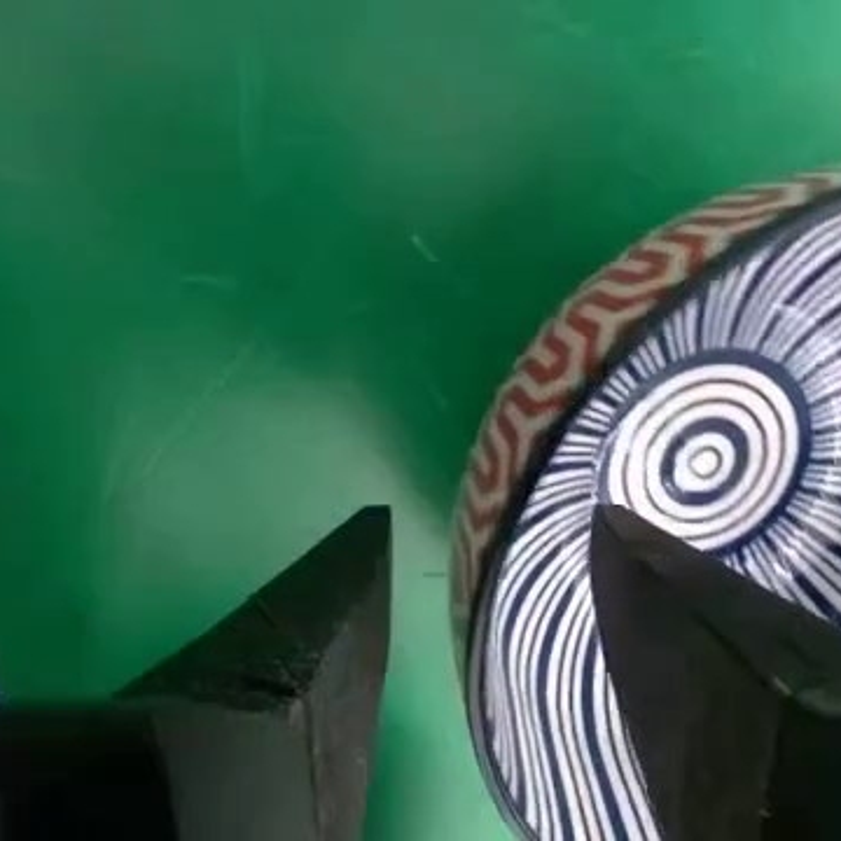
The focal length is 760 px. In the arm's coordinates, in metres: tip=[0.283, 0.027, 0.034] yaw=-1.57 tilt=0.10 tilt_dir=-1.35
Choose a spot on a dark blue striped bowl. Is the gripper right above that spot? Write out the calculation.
Dark blue striped bowl: pixel (793, 489)
Spot straight below the gripper: (476, 464)
Error right in the picture: about 0.050 m
Error up in the picture: about 0.001 m
Picture right, in the arm's axes = (cos(yaw), sin(yaw)) = (cos(-1.57), sin(-1.57)) = (0.001, -1.000)
Picture up, in the arm's axes = (-sin(yaw), cos(yaw)) = (1.000, 0.001)
Move = error right * picture right + error up * picture up = 0.050 * (0.001, -1.000) + 0.001 * (1.000, 0.001) = (0.001, -0.050) m
Target = tip + move = (0.283, 0.027) + (0.001, -0.050) = (0.284, -0.023) m
Distance to move = sqrt(0.001^2 + (-0.050)^2) = 0.050 m
Lined up (within 0.02 m)? 0.050 >= 0.02, so no
